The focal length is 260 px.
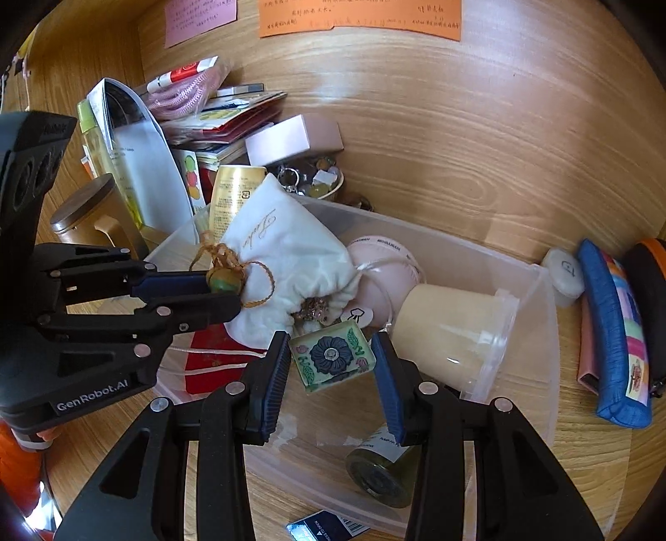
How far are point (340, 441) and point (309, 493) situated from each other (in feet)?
0.14

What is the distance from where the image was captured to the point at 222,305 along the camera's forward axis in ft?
0.43

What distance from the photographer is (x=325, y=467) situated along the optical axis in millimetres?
126

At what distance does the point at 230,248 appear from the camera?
6.14 inches

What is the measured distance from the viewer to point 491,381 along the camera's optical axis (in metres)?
0.10

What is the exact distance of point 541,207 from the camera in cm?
19.6

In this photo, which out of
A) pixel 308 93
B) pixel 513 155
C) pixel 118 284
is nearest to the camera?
pixel 118 284

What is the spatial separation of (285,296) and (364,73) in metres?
0.22

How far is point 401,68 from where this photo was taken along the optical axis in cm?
17.2

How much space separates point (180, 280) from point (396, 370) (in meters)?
0.12

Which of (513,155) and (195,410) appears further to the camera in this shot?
(513,155)

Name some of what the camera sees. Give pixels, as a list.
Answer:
- clear bin (537,300)

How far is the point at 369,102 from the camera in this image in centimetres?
21.1

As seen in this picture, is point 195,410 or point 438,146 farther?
point 438,146

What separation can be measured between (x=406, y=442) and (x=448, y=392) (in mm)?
22

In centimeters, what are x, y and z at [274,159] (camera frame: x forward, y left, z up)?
(21.7, 5.1, 10.9)

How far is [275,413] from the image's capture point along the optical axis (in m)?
0.08

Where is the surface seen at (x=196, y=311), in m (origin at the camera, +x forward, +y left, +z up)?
(0.116, 0.066, -0.018)
